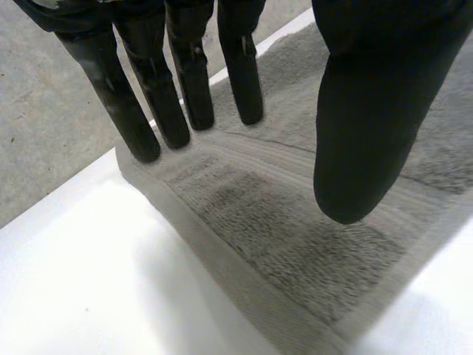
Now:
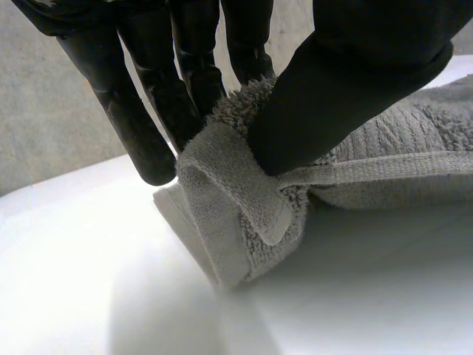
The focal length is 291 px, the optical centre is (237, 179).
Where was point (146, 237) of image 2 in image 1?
out of view
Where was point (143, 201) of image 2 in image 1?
[26, 291]
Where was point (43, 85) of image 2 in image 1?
out of view
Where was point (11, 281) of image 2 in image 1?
out of view
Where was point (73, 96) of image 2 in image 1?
out of view
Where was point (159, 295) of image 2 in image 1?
out of view
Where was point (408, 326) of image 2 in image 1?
out of view
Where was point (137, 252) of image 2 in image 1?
out of view
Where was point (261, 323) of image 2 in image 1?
out of view
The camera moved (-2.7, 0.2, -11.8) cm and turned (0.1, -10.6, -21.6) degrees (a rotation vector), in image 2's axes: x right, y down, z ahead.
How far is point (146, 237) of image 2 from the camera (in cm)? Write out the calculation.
In image 1: out of view, so can't triangulate
Depth by eye ≈ 31.2 cm
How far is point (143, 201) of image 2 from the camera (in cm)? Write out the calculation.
In image 1: (26, 291)
Lens distortion: small
With the camera's turn undone = (26, 291) rotated by (-0.1, 10.6, 21.6) degrees = (76, 212)
Disparity in x = 76 − 143 = -67 px
Pixels from centre = 76 − 237 = -161 px
Depth = (focal length × move right − pixels from centre × move ahead) / disparity = (291 × (-2.7) − (-161) × (-11.8)) / (-67) = (-785.7 − 1899.8) / (-67) = -2685.5 / (-67) = 40.1 cm
